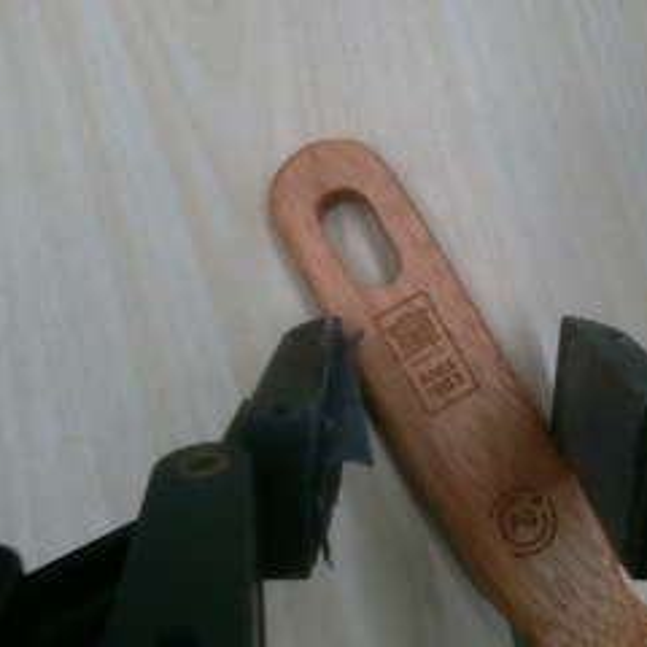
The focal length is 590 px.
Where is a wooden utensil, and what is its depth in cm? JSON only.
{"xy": [435, 370], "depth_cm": 10.6}
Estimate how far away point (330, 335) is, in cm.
9.4
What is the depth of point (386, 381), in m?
0.105
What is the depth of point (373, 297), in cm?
10.7
